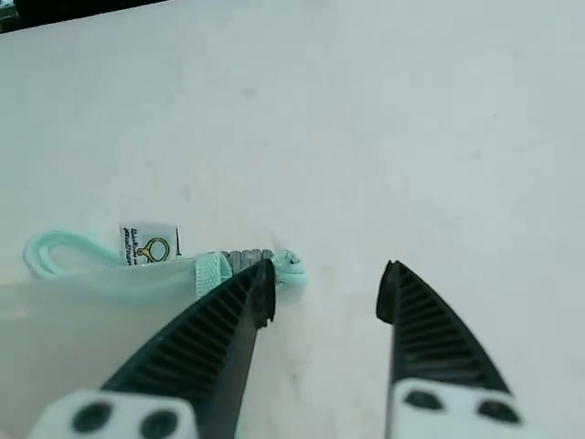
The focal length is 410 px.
> Pick the farther one: pixel <362, 113> or pixel <472, 220>. Tell me briefly.
Looks like pixel <362, 113>.
> Pick the farther one: pixel <505, 251> or pixel <335, 417>. Tell me briefly.
Looks like pixel <505, 251>.
> Pick the farther one: pixel <388, 154> or pixel <529, 337>. Tell me briefly.
Looks like pixel <388, 154>.
> Please give distance of pixel <529, 337> from pixel <388, 154>. In cm, please. Tell me briefly.
Approximately 12.0 cm.
> From this vantage point, how far off is pixel <126, 32> (cm)? Tell me briefly.
I'd say 32.4 cm.
